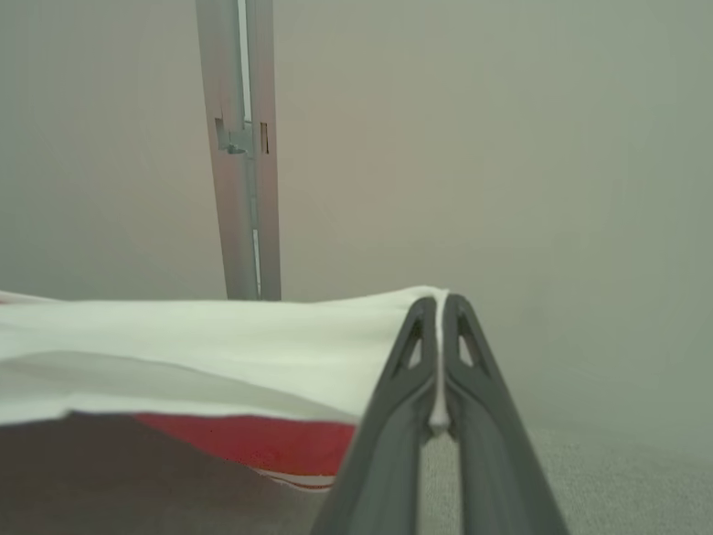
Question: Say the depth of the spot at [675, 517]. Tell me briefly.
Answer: Estimated at 9.0 inches.

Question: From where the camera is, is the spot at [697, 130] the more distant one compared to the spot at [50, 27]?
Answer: No

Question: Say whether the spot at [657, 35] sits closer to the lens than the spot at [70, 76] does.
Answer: Yes

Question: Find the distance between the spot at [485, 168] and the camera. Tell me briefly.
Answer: It's roughly 18.2 inches from the lens.

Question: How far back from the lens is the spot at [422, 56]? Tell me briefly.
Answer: Its depth is about 17.0 inches.

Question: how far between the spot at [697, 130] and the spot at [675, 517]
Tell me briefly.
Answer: Roughly 13.7 inches in a straight line.

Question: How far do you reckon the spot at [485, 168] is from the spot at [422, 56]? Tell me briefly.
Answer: Looks like 5.0 inches.

